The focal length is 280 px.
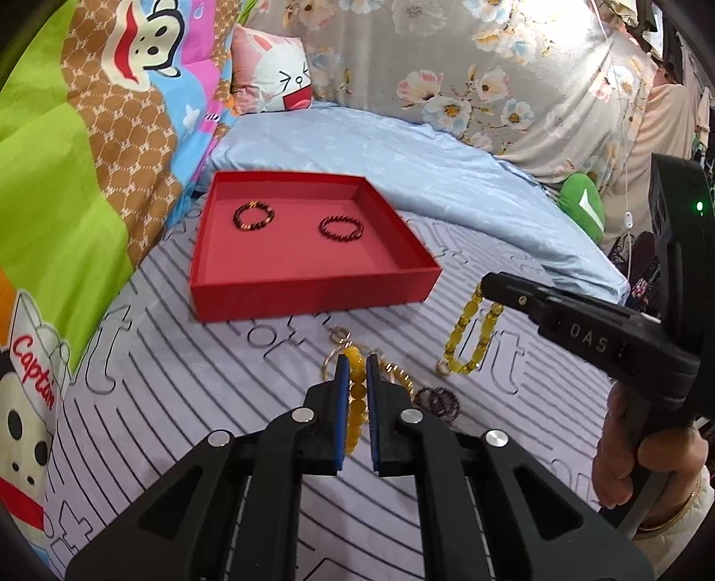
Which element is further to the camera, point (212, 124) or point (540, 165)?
point (540, 165)

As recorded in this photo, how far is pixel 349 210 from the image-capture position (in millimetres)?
423

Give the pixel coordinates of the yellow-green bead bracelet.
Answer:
(469, 340)

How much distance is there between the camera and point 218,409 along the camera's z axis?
0.560 ft

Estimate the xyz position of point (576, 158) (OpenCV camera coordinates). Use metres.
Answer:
(1.069, -0.643, 0.901)

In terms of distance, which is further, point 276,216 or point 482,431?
point 276,216

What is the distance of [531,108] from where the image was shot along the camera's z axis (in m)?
0.86

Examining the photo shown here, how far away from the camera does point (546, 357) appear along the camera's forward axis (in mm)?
289

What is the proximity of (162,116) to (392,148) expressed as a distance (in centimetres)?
58.1

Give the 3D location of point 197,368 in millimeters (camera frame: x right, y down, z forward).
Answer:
(-127, 62, 187)

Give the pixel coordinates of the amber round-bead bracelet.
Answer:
(356, 393)

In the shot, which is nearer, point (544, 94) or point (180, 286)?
point (180, 286)

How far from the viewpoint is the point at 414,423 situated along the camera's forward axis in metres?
0.07

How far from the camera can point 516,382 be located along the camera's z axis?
0.829 ft

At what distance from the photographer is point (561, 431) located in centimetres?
21.3

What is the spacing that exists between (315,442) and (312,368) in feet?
0.52

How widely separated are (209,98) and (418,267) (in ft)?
1.59

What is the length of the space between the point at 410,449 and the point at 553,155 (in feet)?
4.80

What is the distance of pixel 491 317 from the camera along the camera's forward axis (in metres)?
0.17

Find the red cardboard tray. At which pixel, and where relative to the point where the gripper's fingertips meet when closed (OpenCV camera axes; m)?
(313, 292), offset (-0.037, -0.033, 0.105)
